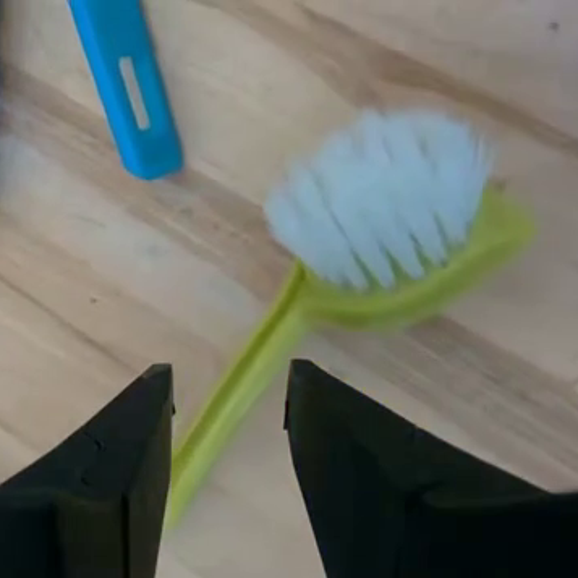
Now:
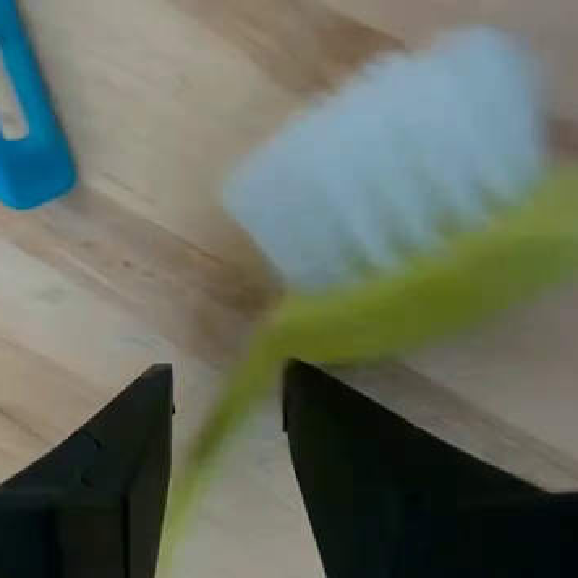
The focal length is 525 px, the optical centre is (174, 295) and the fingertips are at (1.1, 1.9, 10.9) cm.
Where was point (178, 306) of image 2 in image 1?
[253, 260]
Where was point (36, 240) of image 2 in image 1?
[144, 208]
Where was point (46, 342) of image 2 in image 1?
[143, 289]
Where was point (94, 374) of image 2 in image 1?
[181, 316]
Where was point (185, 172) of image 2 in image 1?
[263, 155]
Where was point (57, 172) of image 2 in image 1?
[170, 155]
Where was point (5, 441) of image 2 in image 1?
[100, 373]
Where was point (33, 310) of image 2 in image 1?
[137, 263]
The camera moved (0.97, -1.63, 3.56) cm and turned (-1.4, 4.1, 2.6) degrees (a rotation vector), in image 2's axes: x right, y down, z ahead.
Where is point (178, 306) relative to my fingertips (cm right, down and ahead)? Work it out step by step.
Same point in image 1: (253, 260)
Lens distortion: small
Corrected for the turn = (253, 260) rotated by (1.4, -4.1, -2.6) degrees = (213, 245)
Shift in y = 245 - 306 = -61 px
Pixels from centre = 245 - 295 = -50 px
Depth = (focal length × move down - pixels from centre × move ahead) / shift = (525 × (-1.63) - (-50) × 3.56) / (-61) = (-855.75 - (-178)) / (-61) = -677.75 / (-61) = 11.1 cm
Right of the camera = (x - centre x) × depth / focal length = (178 - 174) × 11.1 / 525 = 0.1 cm
Down from the camera = (y - centre y) × depth / focal length = (306 - 295) × 11.1 / 525 = 0.2 cm
From the fingertips = (right, down, depth) - fingertips = (0.1, 0.2, 11.1) - (1.1, 1.9, 10.9) = (-1.0, -1.7, 0.2) cm
Between the fingers? maybe
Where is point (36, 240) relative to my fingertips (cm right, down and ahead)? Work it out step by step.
Same point in image 1: (144, 208)
Lens distortion: small
Corrected for the turn = (144, 208) rotated by (1.4, -4.1, -2.6) degrees = (102, 196)
Shift in x = 102 - 36 = 66 px
Pixels from centre = 102 - 174 = -72 px
Depth = (focal length × move right - pixels from centre × move ahead) / shift = (525 × 0.97 - (-72) × 3.56) / 66 = (509.25 - (-256.32)) / 66 = 765.57 / 66 = 11.6 cm
Right of the camera = (x - centre x) × depth / focal length = (36 - 174) × 11.6 / 525 = -3.0 cm
Down from the camera = (y - centre y) × depth / focal length = (240 - 295) × 11.6 / 525 = -1.2 cm
From the fingertips = (right, down, depth) - fingertips = (-3.0, -1.2, 11.6) - (1.1, 1.9, 10.9) = (-4.1, -3.1, 0.7) cm
Between the fingers? no
